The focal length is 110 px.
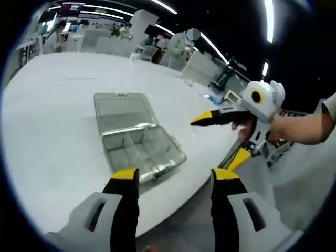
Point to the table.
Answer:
(58, 116)

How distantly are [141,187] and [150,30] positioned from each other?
4185 mm

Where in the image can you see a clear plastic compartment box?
(137, 140)

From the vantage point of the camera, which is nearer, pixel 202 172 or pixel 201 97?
pixel 202 172

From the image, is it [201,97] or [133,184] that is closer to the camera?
[133,184]

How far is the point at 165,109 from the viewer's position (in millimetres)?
484

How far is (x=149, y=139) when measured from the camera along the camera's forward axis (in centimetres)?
25.8

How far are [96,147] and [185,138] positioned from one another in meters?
0.291

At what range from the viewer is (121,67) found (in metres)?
0.659

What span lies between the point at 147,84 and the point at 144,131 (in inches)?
16.72

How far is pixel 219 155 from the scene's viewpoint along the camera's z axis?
41.2cm

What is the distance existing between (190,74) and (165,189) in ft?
4.141

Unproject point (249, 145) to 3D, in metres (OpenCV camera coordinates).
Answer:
(0.130, 0.040, 0.155)

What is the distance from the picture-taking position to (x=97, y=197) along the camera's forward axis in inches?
2.02

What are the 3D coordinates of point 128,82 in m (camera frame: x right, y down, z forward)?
(-0.233, -0.207, 0.519)

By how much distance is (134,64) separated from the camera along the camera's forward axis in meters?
0.854

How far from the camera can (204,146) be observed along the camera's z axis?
1.364ft

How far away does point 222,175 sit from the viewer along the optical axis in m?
0.086

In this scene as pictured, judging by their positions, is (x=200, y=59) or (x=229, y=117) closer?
(x=229, y=117)
